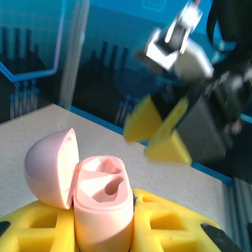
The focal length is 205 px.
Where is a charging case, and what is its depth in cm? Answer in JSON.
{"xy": [103, 205], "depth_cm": 6.1}
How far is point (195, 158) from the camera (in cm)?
17.8
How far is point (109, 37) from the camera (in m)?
0.757
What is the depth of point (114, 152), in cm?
67.4
